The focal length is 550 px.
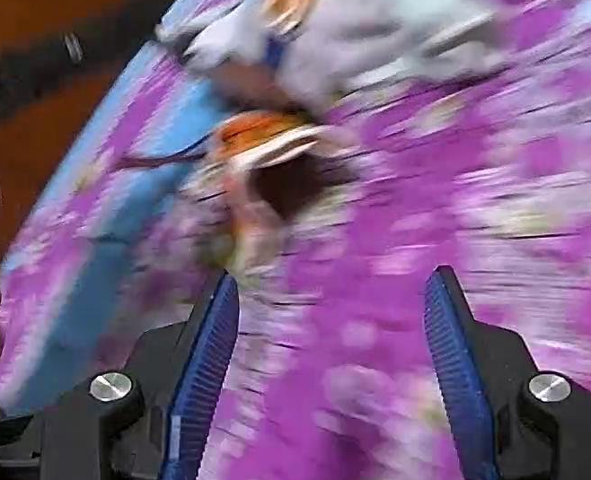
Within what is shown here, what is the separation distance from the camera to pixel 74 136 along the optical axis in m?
0.96

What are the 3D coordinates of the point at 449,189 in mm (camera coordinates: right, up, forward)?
(61, 19, 215)

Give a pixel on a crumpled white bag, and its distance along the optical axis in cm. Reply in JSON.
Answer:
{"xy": [377, 14], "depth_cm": 26.1}

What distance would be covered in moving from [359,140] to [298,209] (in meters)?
0.04

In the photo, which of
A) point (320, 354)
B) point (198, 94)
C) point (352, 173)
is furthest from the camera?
point (198, 94)

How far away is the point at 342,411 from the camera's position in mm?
195

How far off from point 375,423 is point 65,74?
6.35 inches

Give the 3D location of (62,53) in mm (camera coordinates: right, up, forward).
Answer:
(-82, 62, 173)

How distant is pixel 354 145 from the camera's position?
26.7cm

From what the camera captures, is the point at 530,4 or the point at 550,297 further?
the point at 530,4

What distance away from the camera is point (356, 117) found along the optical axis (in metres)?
0.28

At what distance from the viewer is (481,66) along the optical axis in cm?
23.1

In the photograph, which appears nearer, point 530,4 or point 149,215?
point 530,4

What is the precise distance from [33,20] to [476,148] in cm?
93.3

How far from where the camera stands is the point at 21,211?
903 mm

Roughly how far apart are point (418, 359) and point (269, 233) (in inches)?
4.23

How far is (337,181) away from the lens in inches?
10.24

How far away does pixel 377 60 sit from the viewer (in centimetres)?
28.1

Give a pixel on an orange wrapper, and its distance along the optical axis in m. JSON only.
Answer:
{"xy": [265, 140], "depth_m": 0.250}
